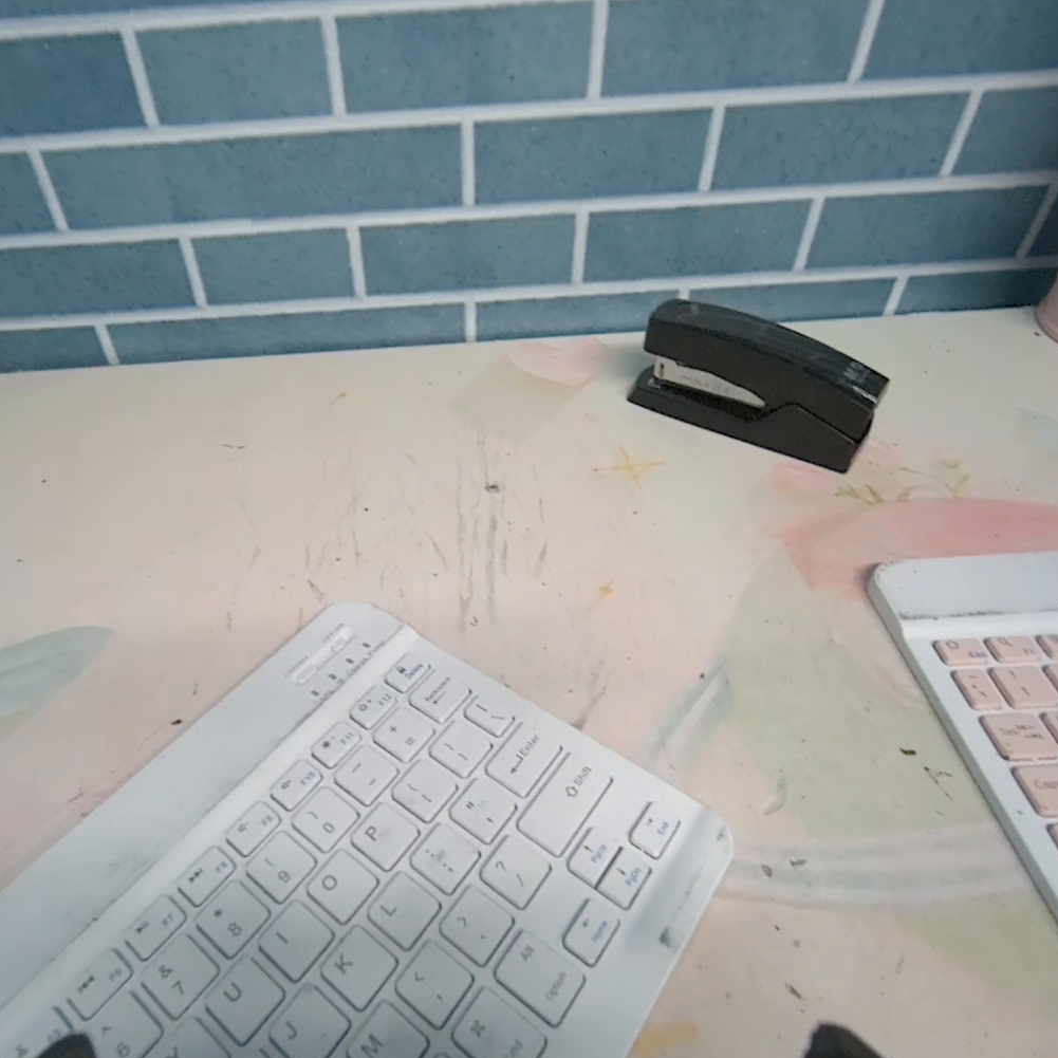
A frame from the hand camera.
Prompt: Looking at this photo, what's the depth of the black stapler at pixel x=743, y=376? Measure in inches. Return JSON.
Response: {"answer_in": 11.9}

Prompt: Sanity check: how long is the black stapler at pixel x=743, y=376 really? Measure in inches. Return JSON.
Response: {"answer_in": 3.8}

